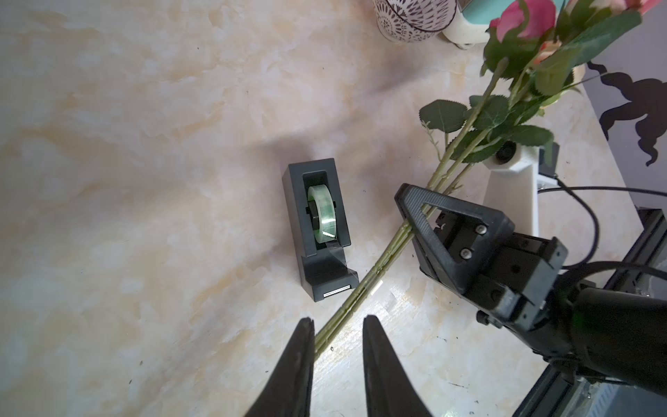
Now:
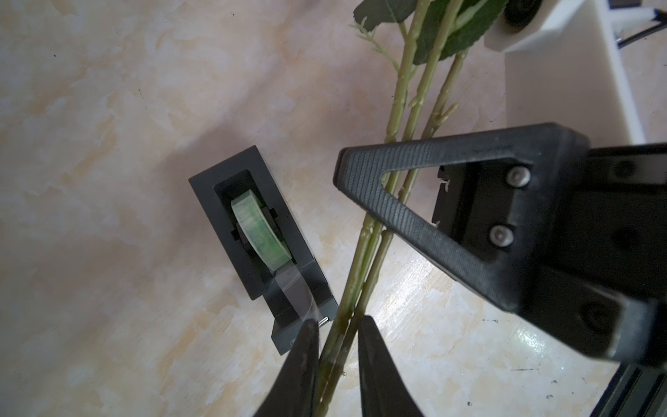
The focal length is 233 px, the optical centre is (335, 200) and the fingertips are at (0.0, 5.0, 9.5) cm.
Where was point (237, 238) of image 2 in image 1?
[308, 213]
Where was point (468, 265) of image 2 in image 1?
[447, 261]
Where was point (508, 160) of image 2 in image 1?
[478, 220]
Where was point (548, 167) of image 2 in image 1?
[494, 230]
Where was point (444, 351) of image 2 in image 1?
[406, 352]
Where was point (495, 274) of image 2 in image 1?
[459, 269]
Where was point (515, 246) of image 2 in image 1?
[470, 260]
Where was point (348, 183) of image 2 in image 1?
[406, 200]
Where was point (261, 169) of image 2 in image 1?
[334, 174]
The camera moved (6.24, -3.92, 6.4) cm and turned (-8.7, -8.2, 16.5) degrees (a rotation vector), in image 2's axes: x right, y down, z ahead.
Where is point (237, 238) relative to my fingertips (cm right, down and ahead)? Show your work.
In image 1: (308, 213)
Lens distortion: small
Without the rotation = (308, 213) rotated by (8.7, 8.2, -16.5) degrees = (341, 180)
Disparity in x = 341 - 237 = 104 px
Pixels from centre = 341 - 335 = 6 px
Depth = (focal length × move right - pixels from centre × move ahead) / disparity = (233 × 6.24 - 6 × 6.4) / 104 = (1453.92 - 38.4) / 104 = 1415.52 / 104 = 13.6 cm
Right of the camera = (x - centre x) × depth / focal length = (237 - 335) × 13.6 / 233 = -5.7 cm
Down from the camera = (y - centre y) × depth / focal length = (238 - 200) × 13.6 / 233 = 2.2 cm
From the fingertips = (right, down, depth) - fingertips = (-5.7, 2.2, 13.6) - (0.0, 5.0, 9.5) = (-5.7, -2.8, 4.1) cm
Between the fingers? no
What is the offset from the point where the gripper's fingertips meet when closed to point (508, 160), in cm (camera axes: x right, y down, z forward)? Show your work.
In image 1: (478, 220)
Lens distortion: small, but non-square pixels can throw off triangulation
Depth ≈ 8.6 cm
Right of the camera = (x - centre x) × depth / focal length = (508 - 335) × 8.6 / 233 = 6.4 cm
Down from the camera = (y - centre y) × depth / focal length = (160 - 200) × 8.6 / 233 = -1.5 cm
From the fingertips = (right, down, depth) - fingertips = (6.4, -1.5, 8.6) - (0.0, 5.0, 9.5) = (6.4, -6.5, -0.9) cm
Between the fingers? no
